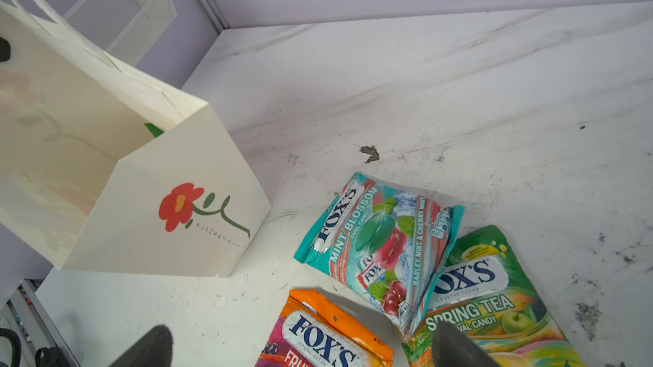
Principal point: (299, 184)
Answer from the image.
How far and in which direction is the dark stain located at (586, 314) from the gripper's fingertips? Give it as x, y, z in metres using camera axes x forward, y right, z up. [0.135, 0.245, -0.055]
